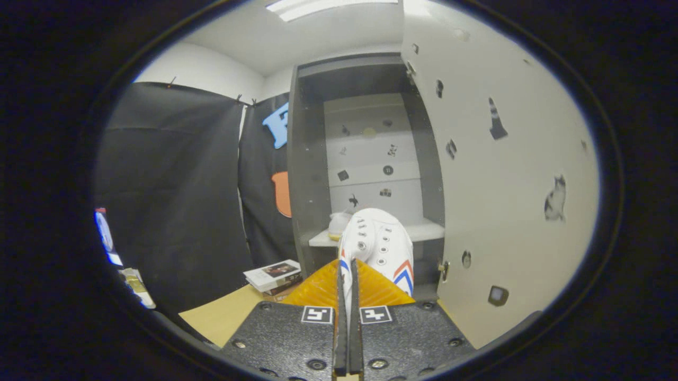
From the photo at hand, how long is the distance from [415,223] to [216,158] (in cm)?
121.2

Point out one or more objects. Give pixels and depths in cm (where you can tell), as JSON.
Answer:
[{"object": "yellowish sole", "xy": [335, 238]}, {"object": "tall dark grey shoe cabinet", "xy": [307, 159], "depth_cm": 50.0}, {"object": "light wooden worktop", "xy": [228, 315]}, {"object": "white shelf", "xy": [429, 232], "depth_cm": 38.7}]

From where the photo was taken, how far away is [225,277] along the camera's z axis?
2.625 feet

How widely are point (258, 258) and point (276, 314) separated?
3.856 ft

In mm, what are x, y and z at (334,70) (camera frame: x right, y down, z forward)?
(-29, -463, 404)

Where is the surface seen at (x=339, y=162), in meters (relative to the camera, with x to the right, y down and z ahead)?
(-0.018, -0.160, 0.685)

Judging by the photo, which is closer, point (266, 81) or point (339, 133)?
point (339, 133)

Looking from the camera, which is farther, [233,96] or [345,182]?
[233,96]

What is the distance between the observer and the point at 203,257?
0.71 meters

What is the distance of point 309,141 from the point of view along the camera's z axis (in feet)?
1.71

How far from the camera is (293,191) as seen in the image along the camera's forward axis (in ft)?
1.33

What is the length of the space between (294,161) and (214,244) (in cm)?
88.4

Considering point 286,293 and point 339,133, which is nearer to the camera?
point 286,293

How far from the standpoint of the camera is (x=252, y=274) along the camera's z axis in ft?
1.86

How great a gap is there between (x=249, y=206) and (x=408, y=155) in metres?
0.98

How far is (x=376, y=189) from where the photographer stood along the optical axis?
65.2 cm

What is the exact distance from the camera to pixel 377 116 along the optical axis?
0.65 meters

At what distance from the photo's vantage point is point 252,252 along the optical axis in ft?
3.37
